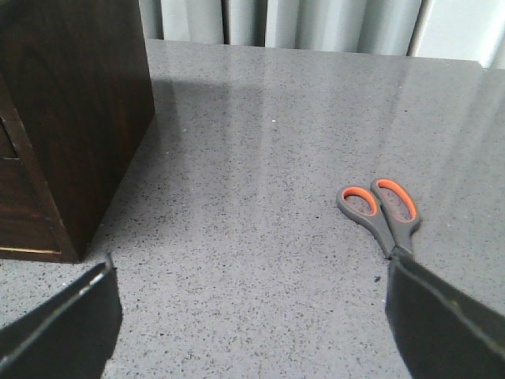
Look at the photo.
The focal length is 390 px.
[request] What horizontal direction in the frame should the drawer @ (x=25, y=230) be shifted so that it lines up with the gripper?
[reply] right
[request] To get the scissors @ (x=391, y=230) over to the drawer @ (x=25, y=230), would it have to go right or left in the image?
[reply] left
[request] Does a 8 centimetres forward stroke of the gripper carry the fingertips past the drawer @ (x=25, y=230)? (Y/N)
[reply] N
